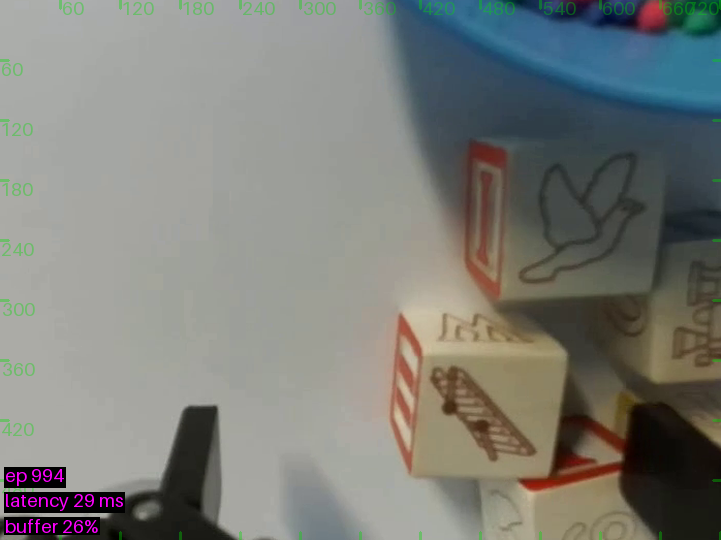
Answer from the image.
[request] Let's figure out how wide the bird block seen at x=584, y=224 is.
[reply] 3.8 cm
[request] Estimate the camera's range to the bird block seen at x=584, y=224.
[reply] 14.4 cm
